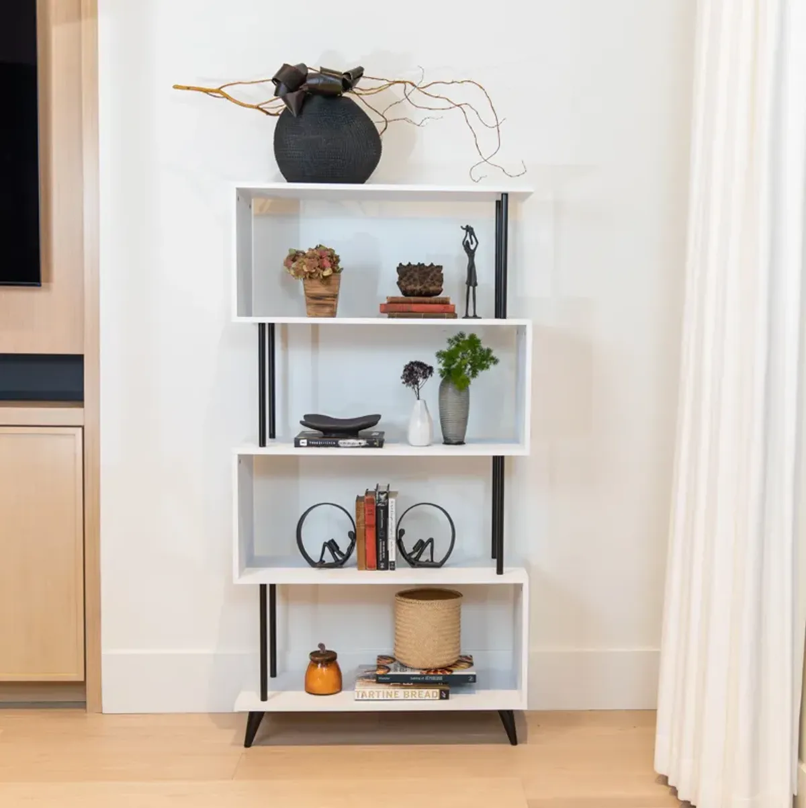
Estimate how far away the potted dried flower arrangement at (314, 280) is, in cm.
232.0
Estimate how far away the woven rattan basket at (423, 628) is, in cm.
242.2
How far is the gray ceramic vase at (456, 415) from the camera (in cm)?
238.3
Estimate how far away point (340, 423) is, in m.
2.332
